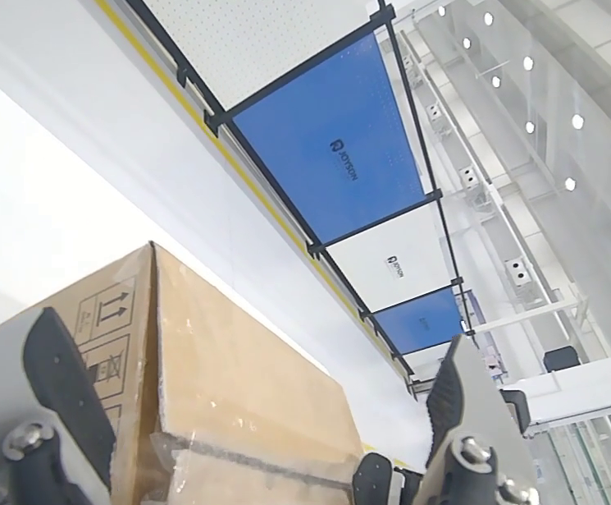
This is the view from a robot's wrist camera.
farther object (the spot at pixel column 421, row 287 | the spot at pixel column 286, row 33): spot at pixel column 421, row 287
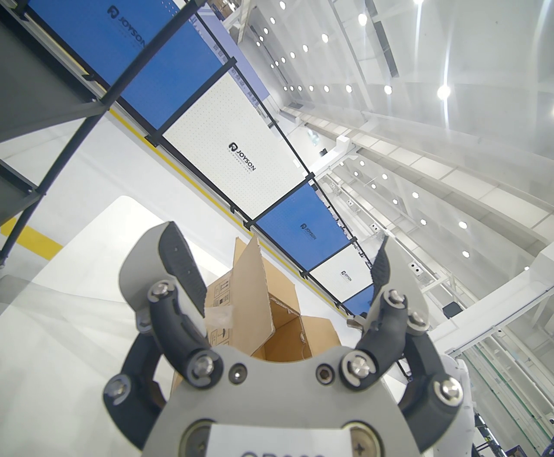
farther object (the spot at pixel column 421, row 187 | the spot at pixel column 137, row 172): spot at pixel column 421, row 187
